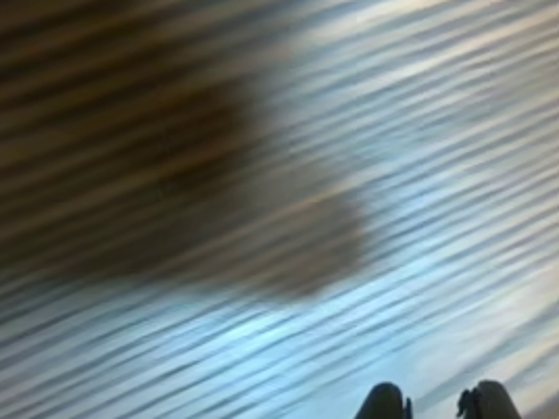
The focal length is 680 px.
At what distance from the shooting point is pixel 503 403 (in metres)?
0.082

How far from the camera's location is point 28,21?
0.086 meters

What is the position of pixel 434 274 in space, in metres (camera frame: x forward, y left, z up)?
(0.114, -0.026, -0.011)

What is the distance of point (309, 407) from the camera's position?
0.120 metres

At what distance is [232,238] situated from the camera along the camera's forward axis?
10.4 centimetres

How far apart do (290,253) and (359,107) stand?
25 millimetres

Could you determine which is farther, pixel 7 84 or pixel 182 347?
pixel 182 347

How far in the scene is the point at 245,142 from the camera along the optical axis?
9.7 centimetres

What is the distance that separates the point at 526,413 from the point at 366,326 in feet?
0.149

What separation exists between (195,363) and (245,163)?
0.034 metres

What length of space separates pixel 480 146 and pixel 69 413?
0.074 meters

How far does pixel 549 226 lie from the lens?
0.376 ft

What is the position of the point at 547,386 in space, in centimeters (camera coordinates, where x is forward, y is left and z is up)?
(13.2, -5.4, -3.6)

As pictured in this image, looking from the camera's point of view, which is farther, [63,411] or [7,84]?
[63,411]

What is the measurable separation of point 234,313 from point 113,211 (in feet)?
0.080

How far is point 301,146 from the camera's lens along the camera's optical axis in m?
0.099

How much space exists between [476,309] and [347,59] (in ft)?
0.174

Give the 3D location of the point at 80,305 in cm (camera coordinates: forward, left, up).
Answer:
(10.3, 2.7, -1.3)

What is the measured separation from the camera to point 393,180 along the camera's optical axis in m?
0.104

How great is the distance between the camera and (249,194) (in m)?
0.101

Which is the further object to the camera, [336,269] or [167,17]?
[336,269]
